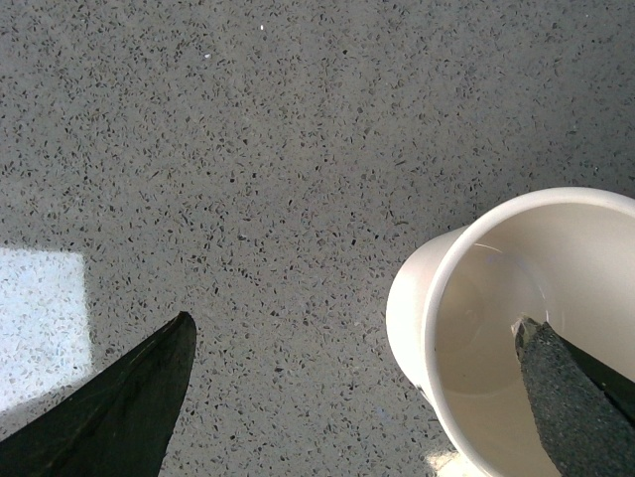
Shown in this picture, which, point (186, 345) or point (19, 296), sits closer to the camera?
point (186, 345)

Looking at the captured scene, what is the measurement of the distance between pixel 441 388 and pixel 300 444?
10.9 cm

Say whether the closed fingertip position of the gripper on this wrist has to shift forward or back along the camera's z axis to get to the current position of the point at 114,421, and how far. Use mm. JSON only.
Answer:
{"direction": "back", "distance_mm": 34}

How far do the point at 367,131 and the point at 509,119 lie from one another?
76 millimetres

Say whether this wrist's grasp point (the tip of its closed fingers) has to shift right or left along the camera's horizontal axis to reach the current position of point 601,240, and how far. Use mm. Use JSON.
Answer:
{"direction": "right", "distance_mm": 92}

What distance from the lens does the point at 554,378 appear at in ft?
0.28

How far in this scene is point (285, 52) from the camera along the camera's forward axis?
8.26 inches

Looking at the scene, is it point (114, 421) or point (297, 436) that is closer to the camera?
point (114, 421)

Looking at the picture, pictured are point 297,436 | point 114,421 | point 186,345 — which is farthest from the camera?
point 297,436

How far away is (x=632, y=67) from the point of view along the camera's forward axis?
21.2cm

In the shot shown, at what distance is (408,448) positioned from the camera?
19.3cm

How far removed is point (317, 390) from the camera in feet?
0.64

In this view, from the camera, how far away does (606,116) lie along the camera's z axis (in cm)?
20.9

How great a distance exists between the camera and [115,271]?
197 mm

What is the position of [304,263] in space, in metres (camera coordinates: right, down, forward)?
(-0.006, 0.009, 0.199)

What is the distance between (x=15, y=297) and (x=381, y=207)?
0.19m

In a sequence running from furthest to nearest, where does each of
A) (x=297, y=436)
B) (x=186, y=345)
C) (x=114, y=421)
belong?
(x=297, y=436) > (x=186, y=345) > (x=114, y=421)

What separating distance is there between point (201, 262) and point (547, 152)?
0.616 feet

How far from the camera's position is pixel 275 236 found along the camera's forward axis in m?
0.20

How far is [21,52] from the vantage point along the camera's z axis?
20.9cm

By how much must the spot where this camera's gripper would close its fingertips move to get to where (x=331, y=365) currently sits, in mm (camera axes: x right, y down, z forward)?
(-1, 38, 93)

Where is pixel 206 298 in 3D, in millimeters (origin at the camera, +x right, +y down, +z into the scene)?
(-54, 27, 196)

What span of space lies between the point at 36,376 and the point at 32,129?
125mm

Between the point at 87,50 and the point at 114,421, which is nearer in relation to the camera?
the point at 114,421

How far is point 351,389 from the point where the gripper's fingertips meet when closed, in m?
0.10

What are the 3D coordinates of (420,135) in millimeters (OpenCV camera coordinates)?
(54, -57, 206)

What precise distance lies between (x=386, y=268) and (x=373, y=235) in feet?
0.06
